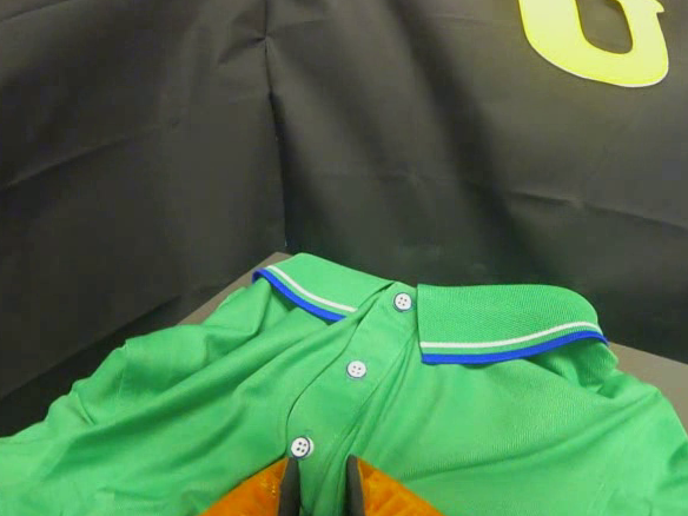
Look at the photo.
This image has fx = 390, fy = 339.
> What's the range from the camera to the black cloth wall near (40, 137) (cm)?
Its depth is about 39.4 cm.
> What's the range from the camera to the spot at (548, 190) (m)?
It's about 0.637 m away.
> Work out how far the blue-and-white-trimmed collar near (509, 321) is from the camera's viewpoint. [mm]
About 168 mm.
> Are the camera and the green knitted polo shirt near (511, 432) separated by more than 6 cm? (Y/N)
Y
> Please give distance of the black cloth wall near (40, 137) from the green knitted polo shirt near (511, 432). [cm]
About 62.8 cm apart.
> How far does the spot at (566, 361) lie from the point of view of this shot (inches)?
Estimated at 6.0 in.
